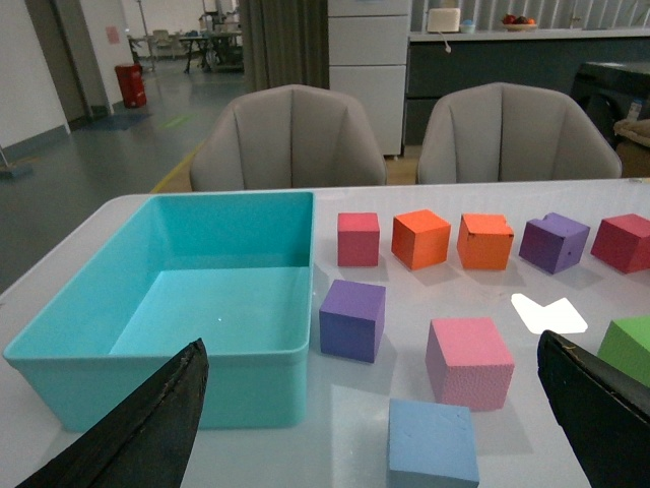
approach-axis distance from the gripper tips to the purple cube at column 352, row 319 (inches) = 9.3
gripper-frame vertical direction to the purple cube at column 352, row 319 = down
